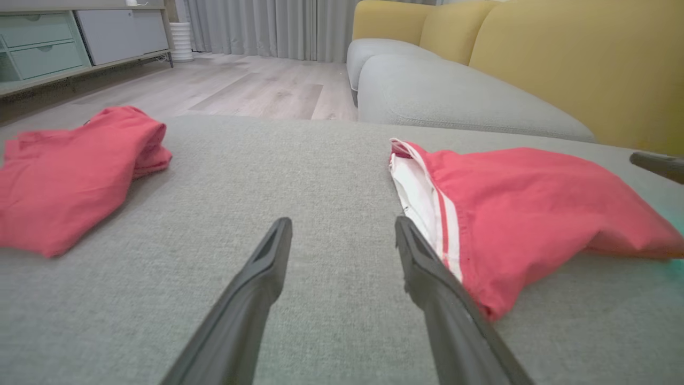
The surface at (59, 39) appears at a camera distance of 136.6 cm.
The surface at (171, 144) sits 31.6 cm from the camera.
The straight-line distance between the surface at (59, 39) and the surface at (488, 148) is 223.9 cm.
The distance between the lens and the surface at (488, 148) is 34.1 cm.
